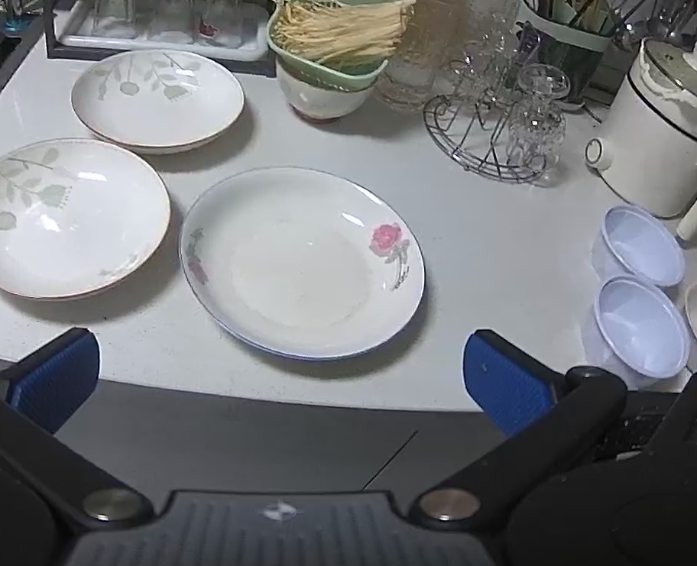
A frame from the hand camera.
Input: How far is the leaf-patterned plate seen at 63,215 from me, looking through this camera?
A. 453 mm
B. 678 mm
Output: A.
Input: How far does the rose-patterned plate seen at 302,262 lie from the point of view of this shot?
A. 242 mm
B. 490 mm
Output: B.
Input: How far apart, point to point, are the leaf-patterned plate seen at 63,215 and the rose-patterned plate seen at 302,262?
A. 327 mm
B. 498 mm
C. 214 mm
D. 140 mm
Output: C.
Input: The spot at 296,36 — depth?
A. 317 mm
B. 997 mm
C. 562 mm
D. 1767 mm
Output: C.
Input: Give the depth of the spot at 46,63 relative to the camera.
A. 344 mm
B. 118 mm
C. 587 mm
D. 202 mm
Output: C.
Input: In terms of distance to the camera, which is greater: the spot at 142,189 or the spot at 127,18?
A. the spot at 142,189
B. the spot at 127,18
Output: B.
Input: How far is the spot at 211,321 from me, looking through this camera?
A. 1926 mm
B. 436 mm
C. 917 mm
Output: B.
